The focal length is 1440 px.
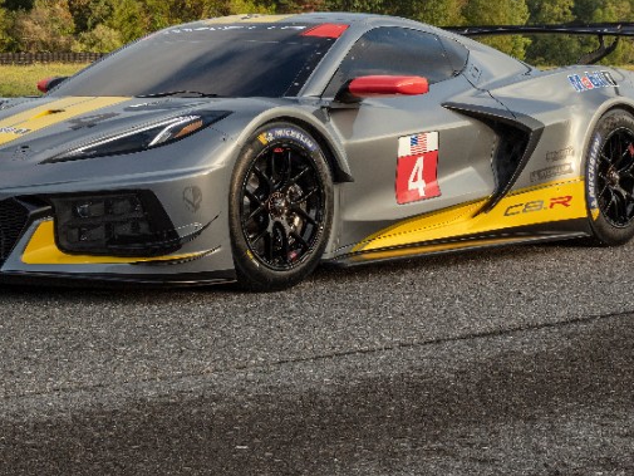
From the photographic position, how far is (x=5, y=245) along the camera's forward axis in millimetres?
6039

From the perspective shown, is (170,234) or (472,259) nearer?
(170,234)

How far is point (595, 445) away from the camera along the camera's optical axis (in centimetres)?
405

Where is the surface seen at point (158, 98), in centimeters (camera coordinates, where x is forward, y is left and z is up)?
(692, 77, 68)

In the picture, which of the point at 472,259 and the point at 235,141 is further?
the point at 472,259

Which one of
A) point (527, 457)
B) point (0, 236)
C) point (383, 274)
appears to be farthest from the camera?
point (383, 274)

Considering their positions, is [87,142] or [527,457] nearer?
[527,457]

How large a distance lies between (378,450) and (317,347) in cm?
138

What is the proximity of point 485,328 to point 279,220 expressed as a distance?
1233 mm

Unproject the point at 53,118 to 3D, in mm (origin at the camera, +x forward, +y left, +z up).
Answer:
(6585, 1222, 551)

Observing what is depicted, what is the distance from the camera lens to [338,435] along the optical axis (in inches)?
161

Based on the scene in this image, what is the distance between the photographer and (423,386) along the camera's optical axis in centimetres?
470

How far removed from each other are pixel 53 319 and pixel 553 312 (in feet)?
6.79

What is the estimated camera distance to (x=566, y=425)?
4255 millimetres

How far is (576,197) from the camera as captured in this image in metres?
8.03

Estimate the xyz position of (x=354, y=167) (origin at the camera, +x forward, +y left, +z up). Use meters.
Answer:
(6.83, -0.18, 0.33)

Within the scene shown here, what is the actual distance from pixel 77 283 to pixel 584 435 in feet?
8.53

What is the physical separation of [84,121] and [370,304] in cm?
154

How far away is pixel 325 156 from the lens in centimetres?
674

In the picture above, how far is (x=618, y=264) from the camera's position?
754 centimetres

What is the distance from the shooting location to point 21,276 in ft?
19.6

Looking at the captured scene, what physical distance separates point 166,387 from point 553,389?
124 centimetres

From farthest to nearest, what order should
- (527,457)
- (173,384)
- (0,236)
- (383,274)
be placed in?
(383,274) > (0,236) > (173,384) > (527,457)
